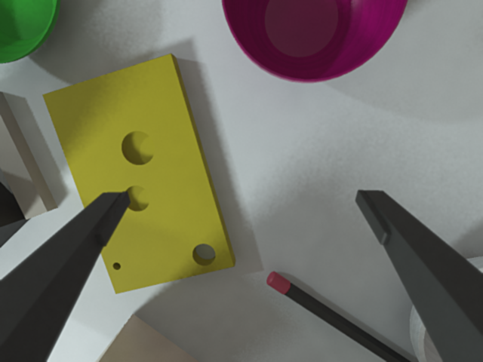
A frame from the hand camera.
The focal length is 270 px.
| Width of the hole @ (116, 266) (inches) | 0.2 |
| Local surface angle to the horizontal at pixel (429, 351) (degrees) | 47 |
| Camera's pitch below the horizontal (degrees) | 80 |
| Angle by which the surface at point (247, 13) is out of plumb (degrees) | 39 |
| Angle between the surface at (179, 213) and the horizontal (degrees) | 0 |
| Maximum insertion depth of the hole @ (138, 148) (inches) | 0.2 |
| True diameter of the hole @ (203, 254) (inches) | 0.6 |
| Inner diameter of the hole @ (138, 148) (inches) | 0.9 |
